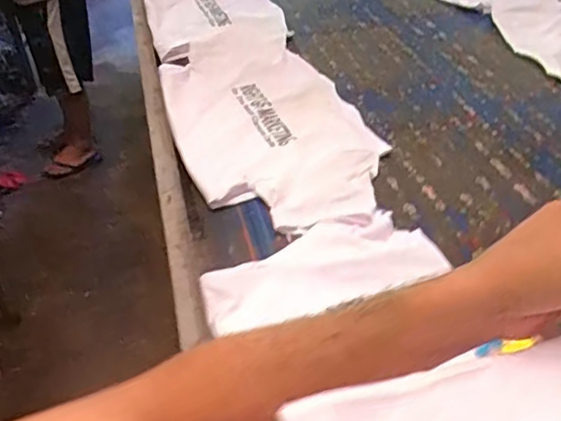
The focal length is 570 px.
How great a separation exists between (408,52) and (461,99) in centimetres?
24.0

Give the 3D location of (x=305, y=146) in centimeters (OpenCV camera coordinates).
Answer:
(4.7, -11.9, 106.0)

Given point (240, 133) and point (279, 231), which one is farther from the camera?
point (240, 133)

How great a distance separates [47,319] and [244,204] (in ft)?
4.513

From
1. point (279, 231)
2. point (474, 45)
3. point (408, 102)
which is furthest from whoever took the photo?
point (474, 45)

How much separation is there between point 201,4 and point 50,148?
1.455m

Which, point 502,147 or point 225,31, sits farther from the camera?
point 225,31

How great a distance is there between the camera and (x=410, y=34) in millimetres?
1441

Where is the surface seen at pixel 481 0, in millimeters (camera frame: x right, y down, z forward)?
(559, -583, 1581)

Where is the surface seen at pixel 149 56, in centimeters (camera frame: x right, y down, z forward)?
(-32.6, -38.2, 141.7)

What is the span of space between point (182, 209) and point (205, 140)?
0.179 m

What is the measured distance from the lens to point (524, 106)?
115.9cm

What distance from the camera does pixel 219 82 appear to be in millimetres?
1239

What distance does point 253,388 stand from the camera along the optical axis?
1.251 feet

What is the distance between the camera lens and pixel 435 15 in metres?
1.528

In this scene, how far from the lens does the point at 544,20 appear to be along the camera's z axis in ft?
4.697

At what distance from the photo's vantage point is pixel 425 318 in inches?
14.86

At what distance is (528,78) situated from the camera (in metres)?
1.237

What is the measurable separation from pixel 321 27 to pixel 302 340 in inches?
48.20

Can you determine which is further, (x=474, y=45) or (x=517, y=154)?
(x=474, y=45)

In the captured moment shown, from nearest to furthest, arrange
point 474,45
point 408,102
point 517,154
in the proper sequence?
1. point 517,154
2. point 408,102
3. point 474,45

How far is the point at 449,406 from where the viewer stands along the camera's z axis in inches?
13.48

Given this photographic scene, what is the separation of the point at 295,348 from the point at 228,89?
3.016 ft
